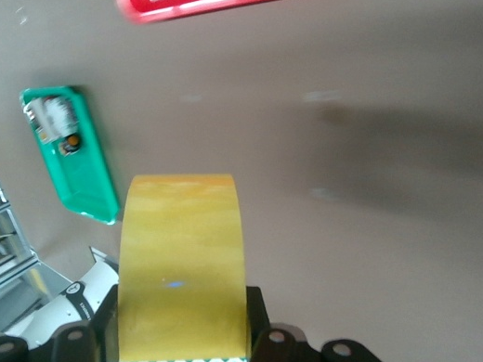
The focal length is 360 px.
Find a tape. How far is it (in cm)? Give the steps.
Pixel: (184, 333)
Opposite edges: (119, 285), (244, 285)
Span in pixels = 244 - 119 = 125 px
Physical span ≈ 5.0 cm
Distance from the camera = focal length * physical span / span in pixels = 360 * 5.0 / 125 = 14.4 cm
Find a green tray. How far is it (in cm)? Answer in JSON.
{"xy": [81, 177], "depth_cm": 91.2}
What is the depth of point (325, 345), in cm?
11.1
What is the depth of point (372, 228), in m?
0.451
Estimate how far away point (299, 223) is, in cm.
52.3
